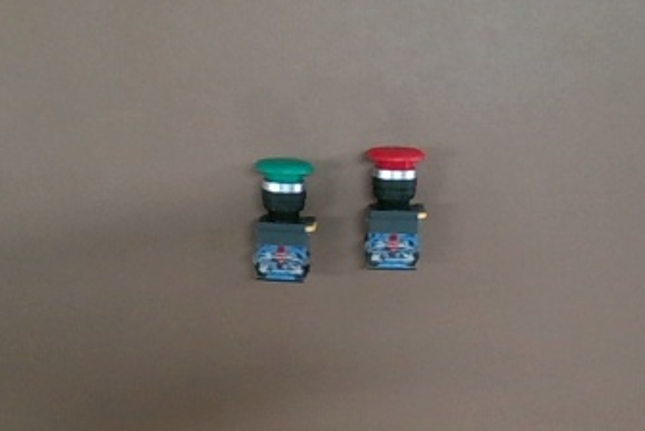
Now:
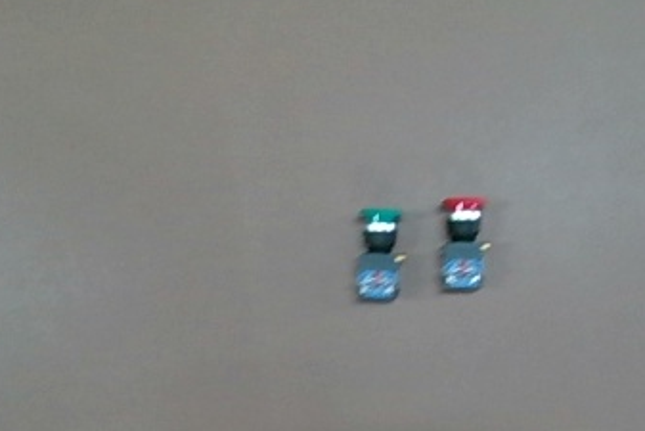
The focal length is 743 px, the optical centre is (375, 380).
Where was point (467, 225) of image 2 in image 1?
[399, 186]
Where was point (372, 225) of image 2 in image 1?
[272, 184]
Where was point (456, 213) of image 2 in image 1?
[383, 171]
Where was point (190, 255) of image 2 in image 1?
[27, 212]
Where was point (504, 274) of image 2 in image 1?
[445, 245]
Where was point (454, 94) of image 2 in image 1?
out of view
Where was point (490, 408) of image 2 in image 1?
[423, 407]
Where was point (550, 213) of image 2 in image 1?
[506, 167]
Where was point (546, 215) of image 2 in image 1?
[501, 169]
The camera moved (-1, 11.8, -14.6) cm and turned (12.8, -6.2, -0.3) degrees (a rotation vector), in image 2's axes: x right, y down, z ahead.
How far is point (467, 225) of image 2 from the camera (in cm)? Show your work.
Same point in image 1: (399, 186)
Lens distortion: small
Without the rotation = (399, 186) rotated by (-12.8, 6.2, 0.3) degrees = (479, 356)
Parallax in y = 356 − 225 = 131 px
Pixels from centre = 356 − 380 = -24 px
Depth = (focal length × move down − pixels from centre × move ahead) / parallax = (743 × 11.8 − (-24) × (-14.6)) / 131 = (8767.4 − 350.4) / 131 = 8417 / 131 = 64.3 cm
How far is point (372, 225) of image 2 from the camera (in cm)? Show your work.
Same point in image 1: (272, 184)
Lens distortion: small
Without the rotation = (272, 184) rotated by (-12.8, 6.2, 0.3) degrees = (356, 355)
Parallax in y = 355 − 225 = 130 px
Pixels from centre = 355 − 380 = -25 px
Depth = (focal length × move down − pixels from centre × move ahead) / parallax = (743 × 11.8 − (-25) × (-14.6)) / 130 = (8767.4 − 365) / 130 = 8402.4 / 130 = 64.6 cm
